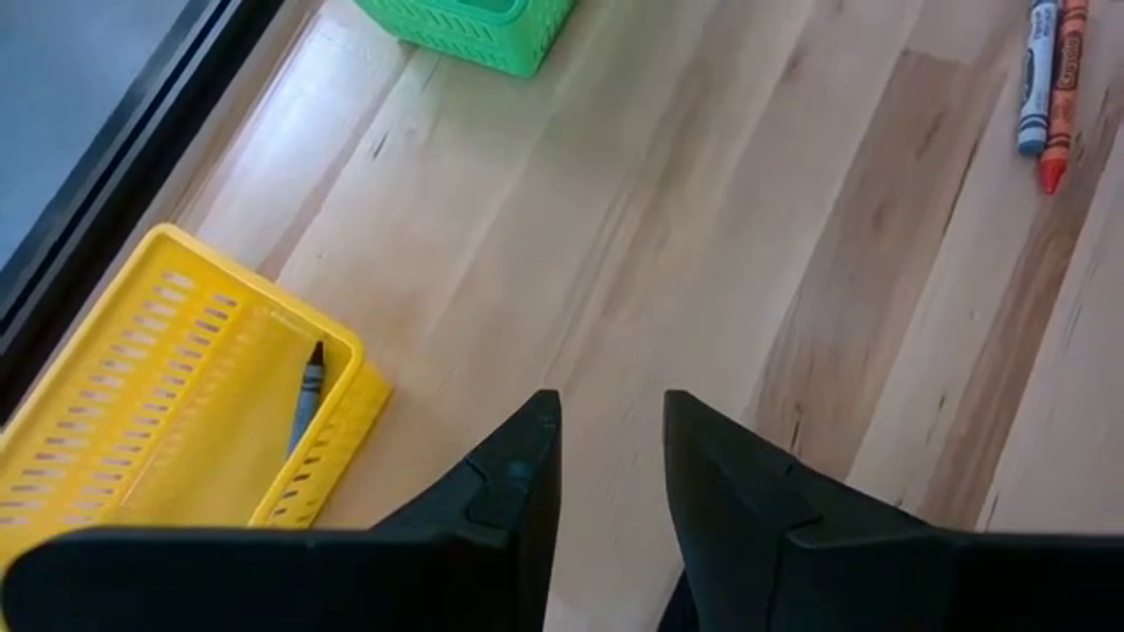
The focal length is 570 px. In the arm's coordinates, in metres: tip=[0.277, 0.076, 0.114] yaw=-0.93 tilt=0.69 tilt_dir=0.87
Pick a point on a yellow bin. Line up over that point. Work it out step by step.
Yellow bin: at (158, 404)
Going straight down, the gripper lands at: (649, 465)
Offset right in the picture ≈ -0.216 m
Offset up in the picture ≈ 0.026 m
Picture right, in the arm's axes = (cos(yaw), sin(yaw)) = (cos(-0.93), sin(-0.93)) = (0.598, -0.802)
Picture up, in the arm's axes = (-sin(yaw), cos(yaw)) = (0.802, 0.598)
Move = offset right · picture right + offset up · picture up = -0.216 · (0.598, -0.802) + 0.026 · (0.802, 0.598) = (-0.108, 0.189) m
Goal = tip + move = (0.277, 0.076) + (-0.108, 0.189) = (0.169, 0.265) m
Distance to move = √((-0.108)² + 0.189²) = 0.218 m
Lined up to begin with (within 0.02 m)? 0.218 ≥ 0.02, so no
